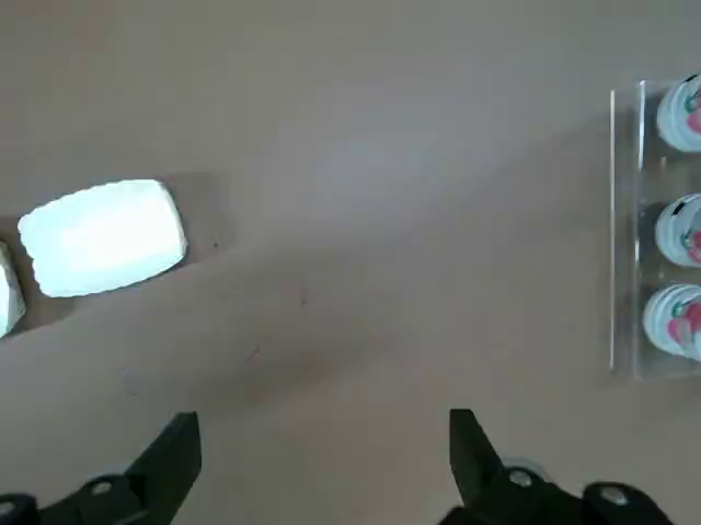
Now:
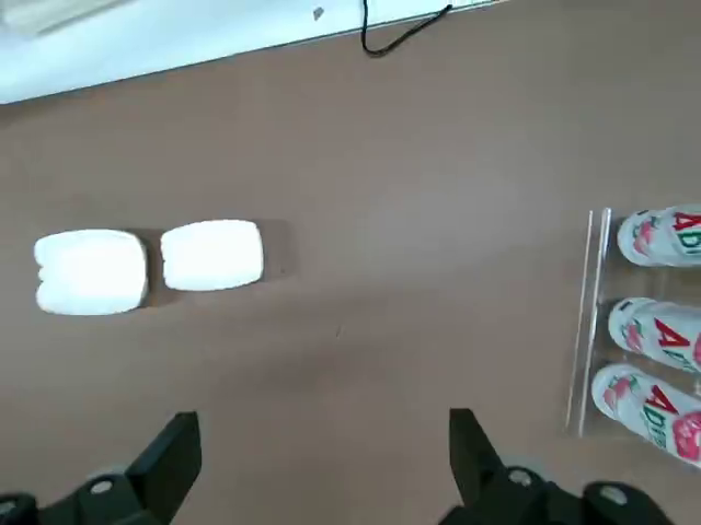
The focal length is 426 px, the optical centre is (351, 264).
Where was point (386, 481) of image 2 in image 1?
[403, 483]
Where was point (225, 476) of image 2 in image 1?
[194, 524]
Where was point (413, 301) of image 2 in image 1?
[401, 251]
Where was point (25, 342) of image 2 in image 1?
out of view
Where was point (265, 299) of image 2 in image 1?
[199, 285]
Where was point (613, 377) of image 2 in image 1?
[677, 304]
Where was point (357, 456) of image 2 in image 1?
[362, 462]
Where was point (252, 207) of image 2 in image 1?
[151, 159]
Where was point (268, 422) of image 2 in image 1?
[238, 445]
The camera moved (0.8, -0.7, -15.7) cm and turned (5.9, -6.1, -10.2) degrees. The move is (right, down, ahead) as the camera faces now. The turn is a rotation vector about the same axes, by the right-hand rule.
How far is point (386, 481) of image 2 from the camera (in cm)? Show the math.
Same point in image 1: (403, 483)
Lens distortion: small
Without the rotation = (403, 483) rotated by (-5.9, 6.1, 10.2) degrees = (407, 556)
Parallax in y = 556 − 481 = 75 px
Pixels from centre = 556 − 264 = 292 px
Depth = (focal length × move down − pixels from centre × move ahead) / parallax = (426 × (-0.7) − 292 × (-15.7)) / 75 = (-298.2 − (-4584.4)) / 75 = 4286.2 / 75 = 57.1 cm
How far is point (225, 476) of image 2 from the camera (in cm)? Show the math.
Same point in image 1: (194, 524)
Lens distortion: small
Without the rotation = (194, 524) rotated by (-5.9, 6.1, 10.2) degrees = (187, 546)
Parallax in y = 546 − 476 = 70 px
Pixels from centre = 546 − 264 = 282 px
Depth = (focal length × move down − pixels from centre × move ahead) / parallax = (426 × (-0.7) − 282 × (-15.7)) / 70 = (-298.2 − (-4427.4)) / 70 = 4129.2 / 70 = 59.0 cm
